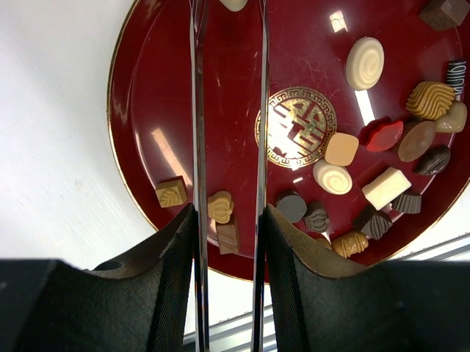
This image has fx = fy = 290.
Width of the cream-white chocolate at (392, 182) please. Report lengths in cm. 2.3 cm
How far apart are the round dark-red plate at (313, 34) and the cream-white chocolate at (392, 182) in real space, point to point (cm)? 14.0 cm
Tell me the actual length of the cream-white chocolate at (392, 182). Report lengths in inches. 1.4 in
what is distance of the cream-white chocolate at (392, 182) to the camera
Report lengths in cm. 24.8 cm
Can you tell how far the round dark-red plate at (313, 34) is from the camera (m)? 0.219 m
